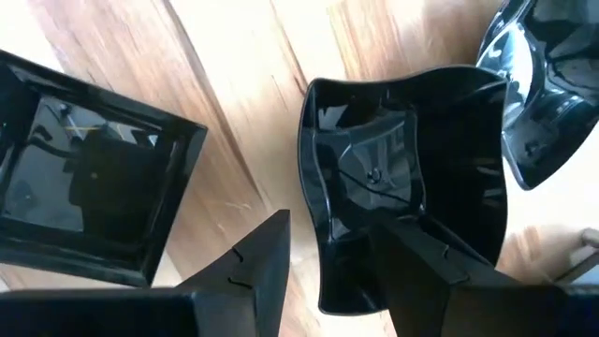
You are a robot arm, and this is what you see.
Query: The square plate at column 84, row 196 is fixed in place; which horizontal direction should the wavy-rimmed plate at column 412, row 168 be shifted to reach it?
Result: left
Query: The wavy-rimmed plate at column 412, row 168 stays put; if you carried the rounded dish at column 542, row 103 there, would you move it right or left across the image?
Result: left
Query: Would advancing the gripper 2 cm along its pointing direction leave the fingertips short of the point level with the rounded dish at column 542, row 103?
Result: yep
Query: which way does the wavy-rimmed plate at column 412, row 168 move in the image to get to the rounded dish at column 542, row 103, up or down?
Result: up
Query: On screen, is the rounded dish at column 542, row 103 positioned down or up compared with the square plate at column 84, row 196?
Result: up
